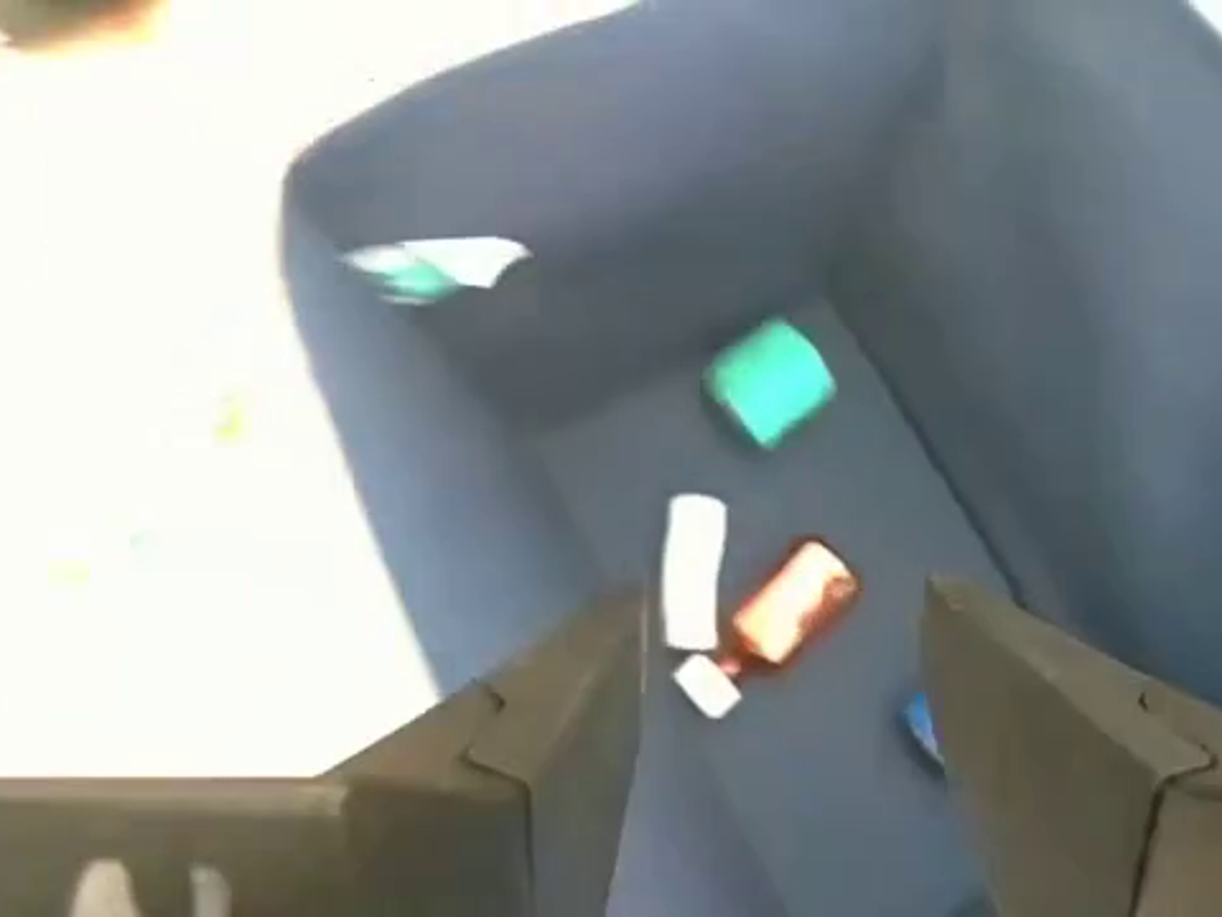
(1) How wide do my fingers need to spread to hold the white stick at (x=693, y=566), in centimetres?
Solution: around 3.3 centimetres
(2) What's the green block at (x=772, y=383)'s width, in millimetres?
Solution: around 62 millimetres
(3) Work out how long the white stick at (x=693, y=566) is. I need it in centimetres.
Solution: around 8.6 centimetres
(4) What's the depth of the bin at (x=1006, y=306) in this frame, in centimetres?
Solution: around 37.0 centimetres
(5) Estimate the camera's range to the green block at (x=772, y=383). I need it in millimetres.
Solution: around 444 millimetres
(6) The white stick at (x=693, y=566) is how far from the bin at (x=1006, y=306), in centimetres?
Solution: around 20.6 centimetres
